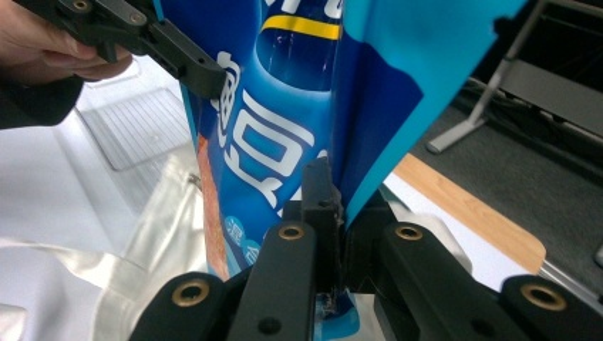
Measured from the camera, the closer of the spot at x=589, y=188 and the spot at x=275, y=77 is the spot at x=275, y=77.
The straight-line distance between the spot at x=60, y=264 and the spot at x=589, y=188 is 191 centimetres.
Relative to the camera, the spot at x=60, y=264 sits at a depth of 32 centimetres.
The vector from the spot at x=507, y=57 to the spot at x=191, y=17 has a length of 166 centimetres.
Relative to the camera, the spot at x=174, y=162 sits at a depth of 30 centimetres.
